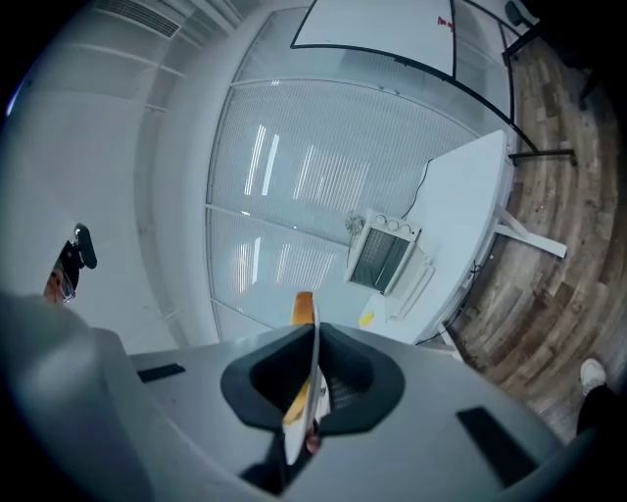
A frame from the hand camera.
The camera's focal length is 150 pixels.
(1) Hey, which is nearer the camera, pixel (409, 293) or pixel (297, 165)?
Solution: pixel (409, 293)
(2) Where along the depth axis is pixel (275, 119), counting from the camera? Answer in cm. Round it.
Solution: 83
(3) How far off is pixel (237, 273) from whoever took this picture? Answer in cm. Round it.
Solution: 135
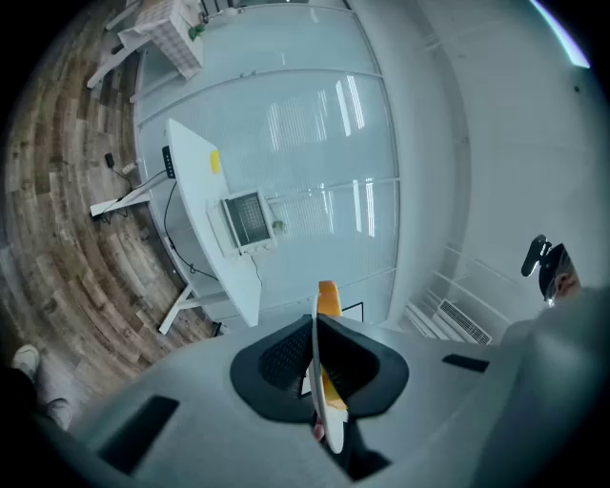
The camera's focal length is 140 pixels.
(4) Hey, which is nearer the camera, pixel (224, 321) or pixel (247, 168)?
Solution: pixel (247, 168)
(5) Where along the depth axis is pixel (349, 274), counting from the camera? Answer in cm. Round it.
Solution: 164
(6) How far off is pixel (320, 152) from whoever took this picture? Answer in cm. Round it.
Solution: 109
